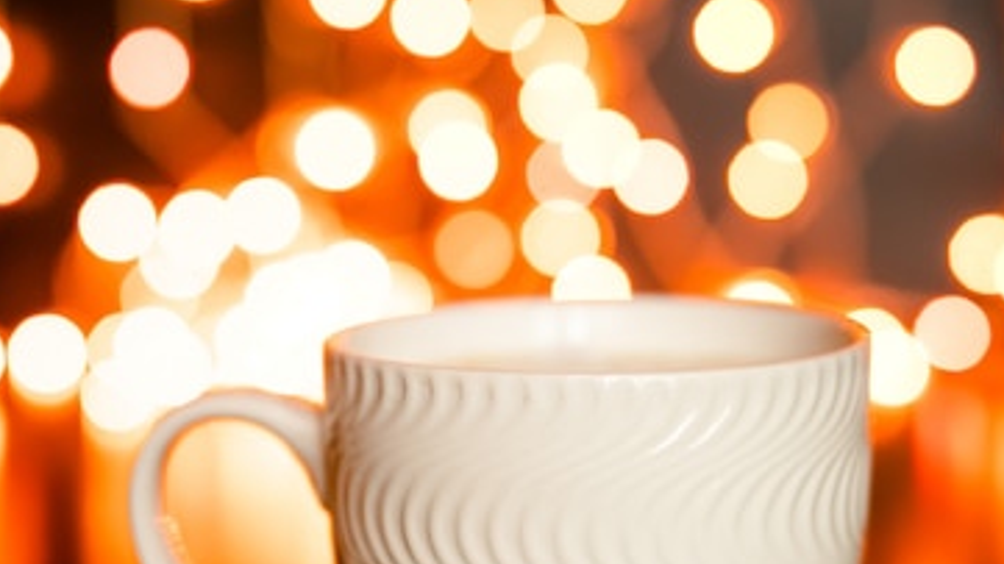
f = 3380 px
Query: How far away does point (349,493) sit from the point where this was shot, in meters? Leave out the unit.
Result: 0.543
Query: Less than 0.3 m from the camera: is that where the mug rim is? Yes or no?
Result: no
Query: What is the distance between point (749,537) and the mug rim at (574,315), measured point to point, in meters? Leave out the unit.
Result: 0.089
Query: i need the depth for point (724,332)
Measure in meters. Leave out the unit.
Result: 0.595
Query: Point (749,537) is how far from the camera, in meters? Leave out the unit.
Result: 0.526
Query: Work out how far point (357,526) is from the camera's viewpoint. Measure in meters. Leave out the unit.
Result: 0.541
